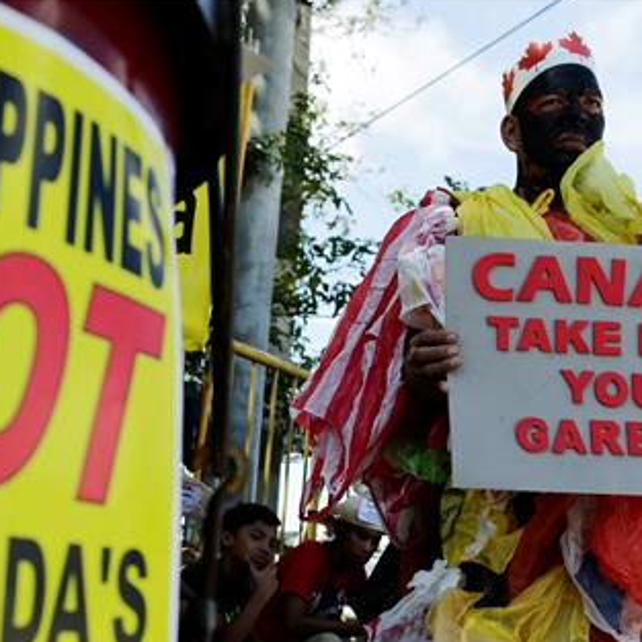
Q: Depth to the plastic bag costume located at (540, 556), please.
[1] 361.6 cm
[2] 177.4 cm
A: [1] 361.6 cm
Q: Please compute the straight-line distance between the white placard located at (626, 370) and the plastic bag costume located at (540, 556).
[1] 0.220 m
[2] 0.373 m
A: [2] 0.373 m
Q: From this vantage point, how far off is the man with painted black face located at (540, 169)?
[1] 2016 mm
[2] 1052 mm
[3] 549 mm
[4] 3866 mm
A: [4] 3866 mm
